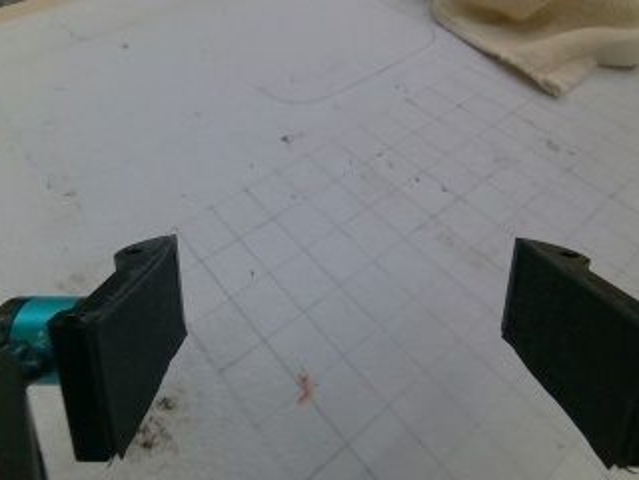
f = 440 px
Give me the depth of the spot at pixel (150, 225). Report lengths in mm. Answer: 199 mm
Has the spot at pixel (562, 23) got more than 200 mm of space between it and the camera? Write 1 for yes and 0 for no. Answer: 1
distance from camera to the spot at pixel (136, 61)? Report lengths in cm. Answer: 28.4 cm
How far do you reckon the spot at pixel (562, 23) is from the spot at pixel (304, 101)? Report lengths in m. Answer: 0.188 m
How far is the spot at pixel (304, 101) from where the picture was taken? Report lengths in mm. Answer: 260 mm
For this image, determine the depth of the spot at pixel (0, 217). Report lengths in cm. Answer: 19.9 cm
